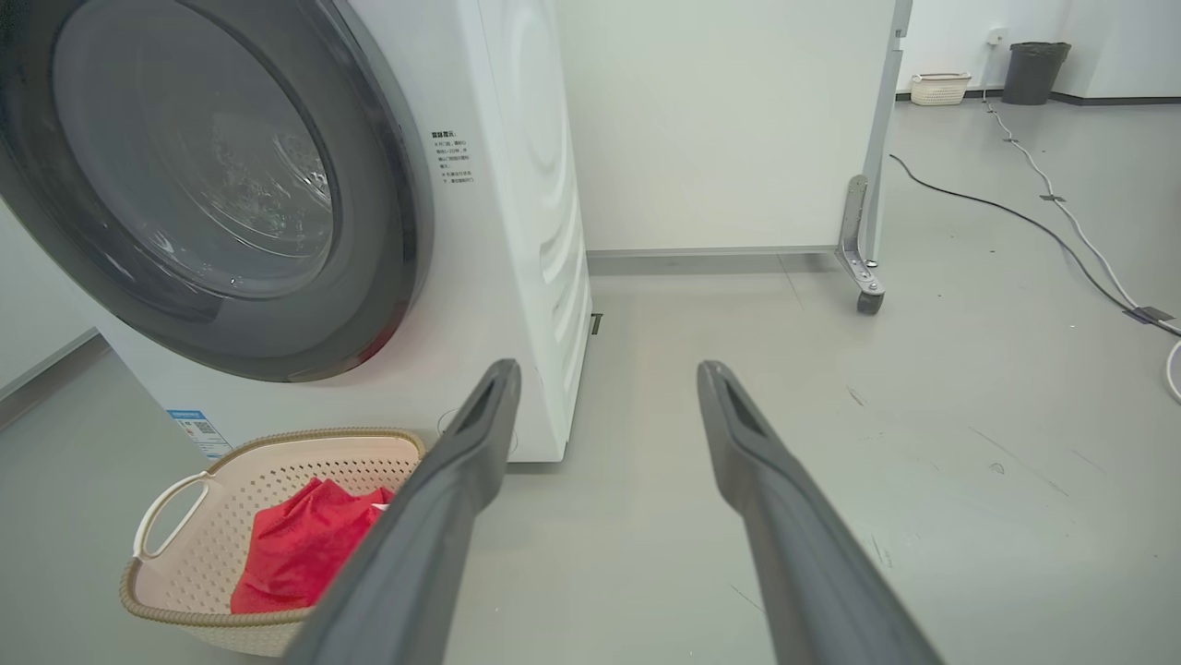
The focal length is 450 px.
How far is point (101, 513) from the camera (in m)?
0.649
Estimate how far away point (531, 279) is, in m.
0.498
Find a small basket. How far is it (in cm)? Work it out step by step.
Pixel: (940, 88)
Edge pixels: (910, 90), (966, 89)
Size in pixels = √((966 - 910)² + (90 - 89)²) = 56 px
True size ≈ 29.6 cm
Distance from the camera = focal length × true size / size in pixels = 450 × 29.6 / 56 = 237.9 cm
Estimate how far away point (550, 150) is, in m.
0.622
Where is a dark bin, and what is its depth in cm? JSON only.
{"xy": [1033, 59], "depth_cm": 207.1}
